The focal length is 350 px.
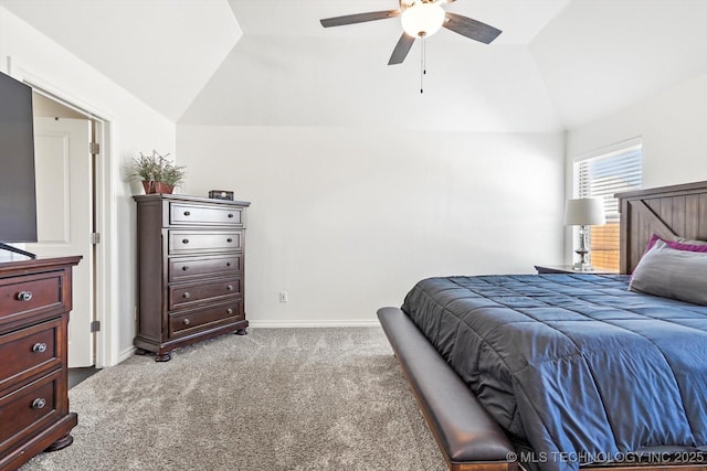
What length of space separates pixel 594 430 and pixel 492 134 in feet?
12.0

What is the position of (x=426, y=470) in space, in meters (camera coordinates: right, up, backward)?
(0.34, -1.08, -1.62)

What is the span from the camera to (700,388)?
1241 millimetres

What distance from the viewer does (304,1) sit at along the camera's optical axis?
2.88m

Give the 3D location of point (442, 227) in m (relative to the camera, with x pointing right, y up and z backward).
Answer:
(1.06, 0.09, -4.21)

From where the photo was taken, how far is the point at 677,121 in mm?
2871

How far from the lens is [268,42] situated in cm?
339

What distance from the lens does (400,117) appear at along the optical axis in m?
4.06

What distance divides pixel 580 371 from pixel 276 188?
11.4ft

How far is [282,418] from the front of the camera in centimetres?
206

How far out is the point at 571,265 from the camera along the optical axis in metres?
4.03

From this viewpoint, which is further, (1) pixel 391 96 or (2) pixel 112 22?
(1) pixel 391 96

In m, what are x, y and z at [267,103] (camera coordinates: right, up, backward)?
(-0.94, 1.46, -3.86)

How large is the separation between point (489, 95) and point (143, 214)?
3.72 m

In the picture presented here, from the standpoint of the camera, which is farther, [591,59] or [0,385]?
[591,59]

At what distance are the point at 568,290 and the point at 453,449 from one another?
152cm

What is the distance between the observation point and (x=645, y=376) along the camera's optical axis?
4.07 feet

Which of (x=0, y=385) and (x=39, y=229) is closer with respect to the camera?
(x=0, y=385)

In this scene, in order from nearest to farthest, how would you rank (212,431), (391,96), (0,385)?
(0,385), (212,431), (391,96)

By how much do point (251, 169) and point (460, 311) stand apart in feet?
9.93

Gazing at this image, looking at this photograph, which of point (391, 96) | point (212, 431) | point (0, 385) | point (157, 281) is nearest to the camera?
point (0, 385)

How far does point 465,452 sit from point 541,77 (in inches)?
152

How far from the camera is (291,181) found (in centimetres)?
410
